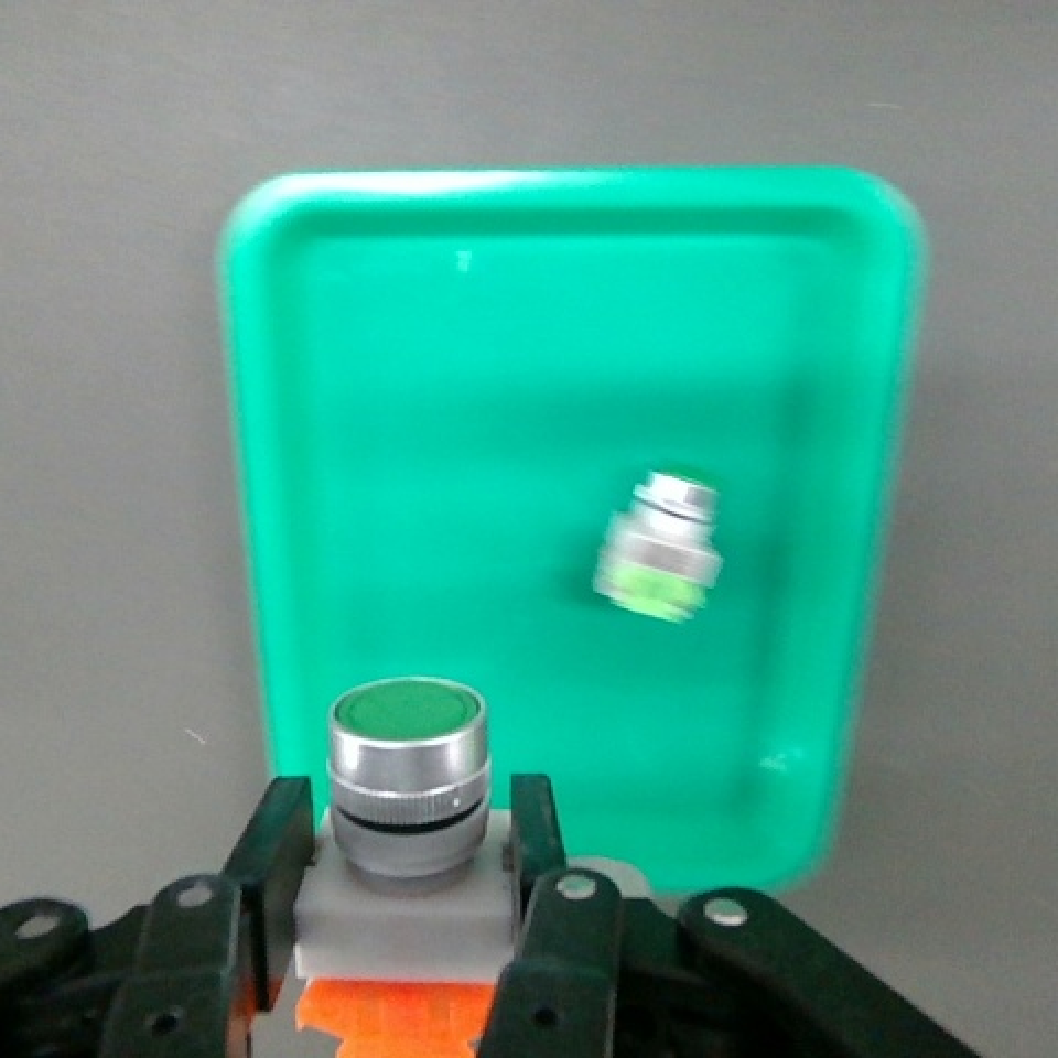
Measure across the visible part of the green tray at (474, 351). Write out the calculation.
Actual span: about 26.5 cm
Edge pixels: (248, 534), (881, 527)
Span in the image = sqrt((881 - 248)^2 + (534 - 527)^2) = 633 px
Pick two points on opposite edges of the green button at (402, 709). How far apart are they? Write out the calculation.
Actual span: about 2.4 cm
Edge pixels: (338, 709), (477, 709)
Span in the image = 477 - 338 = 139 px
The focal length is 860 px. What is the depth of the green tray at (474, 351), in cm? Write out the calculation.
Depth = focal length * actual span / span in the image = 860 * 26.5 / 633 = 36.0 cm
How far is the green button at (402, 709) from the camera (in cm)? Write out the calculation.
Depth = focal length * actual span / span in the image = 860 * 2.4 / 139 = 14.8 cm
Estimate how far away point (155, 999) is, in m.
0.09
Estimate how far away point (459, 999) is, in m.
0.14
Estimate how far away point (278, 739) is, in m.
0.40
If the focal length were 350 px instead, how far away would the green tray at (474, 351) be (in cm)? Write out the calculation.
Depth = focal length * actual span / span in the image = 350 * 26.5 / 633 = 14.7 cm
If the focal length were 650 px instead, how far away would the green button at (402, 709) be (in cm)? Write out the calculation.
Depth = focal length * actual span / span in the image = 650 * 2.4 / 139 = 11.2 cm
